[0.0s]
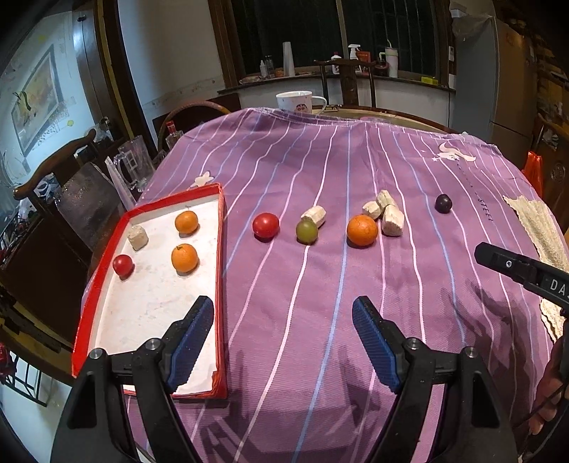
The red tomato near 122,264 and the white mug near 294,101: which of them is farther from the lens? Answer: The white mug.
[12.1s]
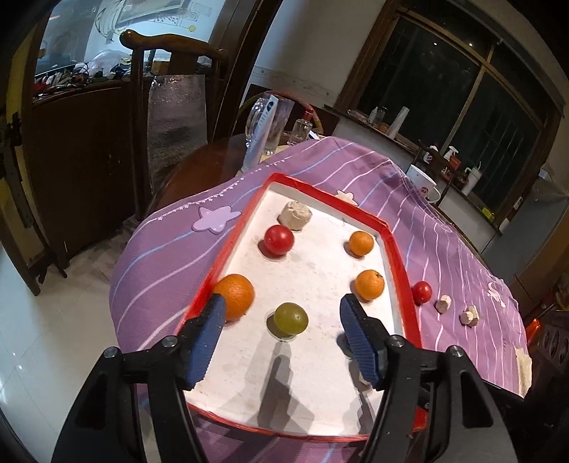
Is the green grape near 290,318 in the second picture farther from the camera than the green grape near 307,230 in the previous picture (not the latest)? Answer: Nope.
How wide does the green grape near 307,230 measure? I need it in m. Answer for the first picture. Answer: About 0.025 m.
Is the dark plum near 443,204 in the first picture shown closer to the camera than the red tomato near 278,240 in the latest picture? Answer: Nope.
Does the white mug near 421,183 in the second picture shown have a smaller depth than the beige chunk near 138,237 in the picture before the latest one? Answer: Nope.
